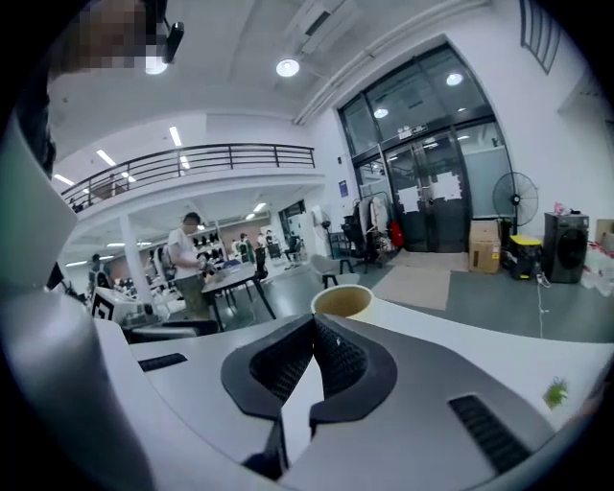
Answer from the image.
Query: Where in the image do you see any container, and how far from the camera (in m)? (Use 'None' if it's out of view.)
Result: (342, 300), 0.48 m
